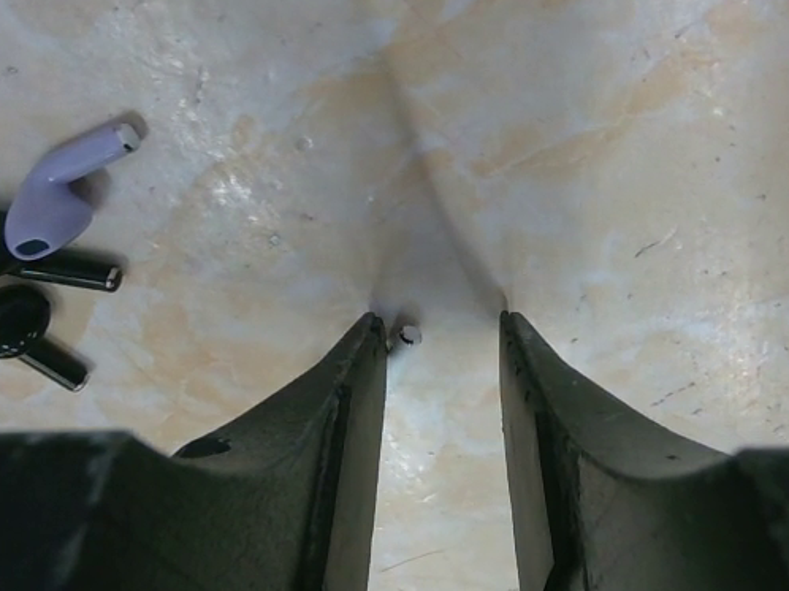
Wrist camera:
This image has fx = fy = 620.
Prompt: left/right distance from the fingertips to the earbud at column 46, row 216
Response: 7.5 centimeters left.

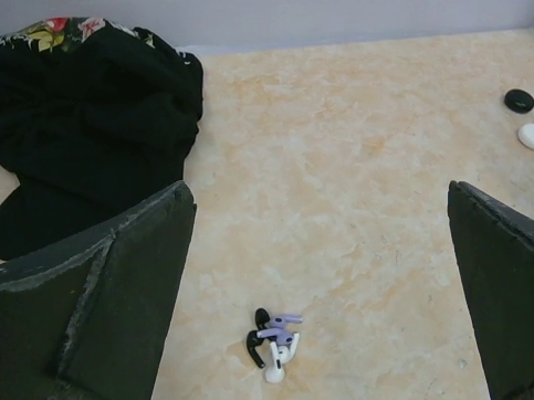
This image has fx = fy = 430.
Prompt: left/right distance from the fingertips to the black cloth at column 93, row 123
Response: 26.2 centimeters left.

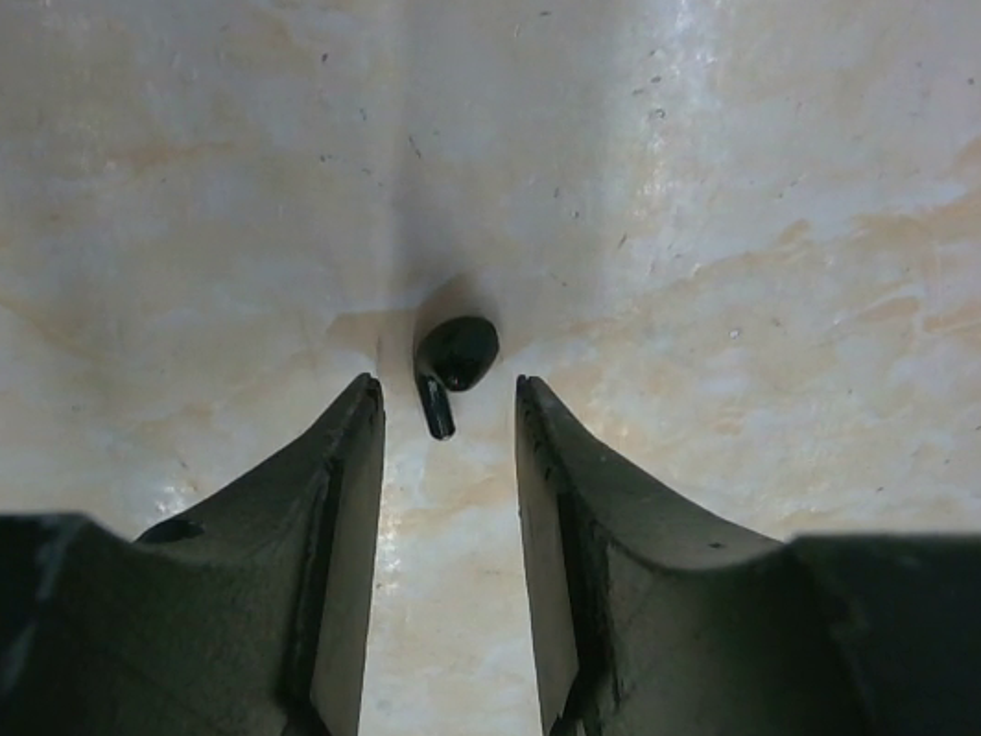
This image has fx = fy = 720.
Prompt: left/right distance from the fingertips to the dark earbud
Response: 0.1 centimeters right.

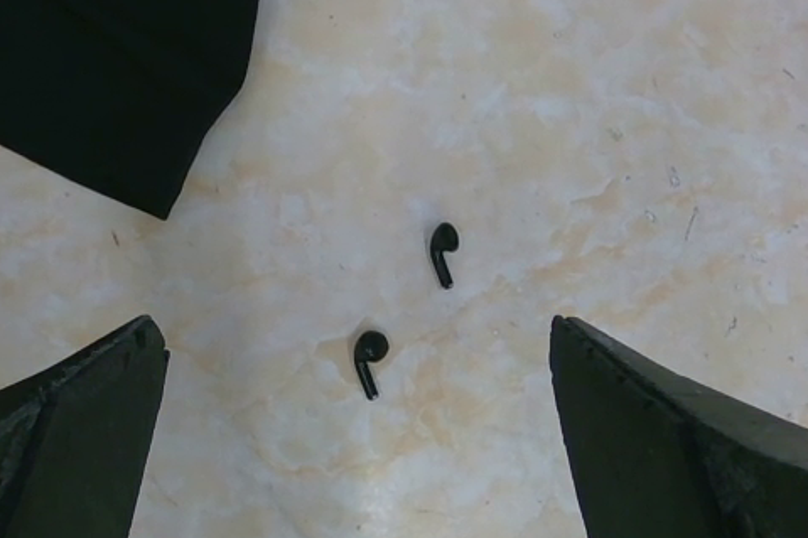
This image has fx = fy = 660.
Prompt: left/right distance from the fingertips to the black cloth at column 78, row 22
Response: 14.3 centimeters left.

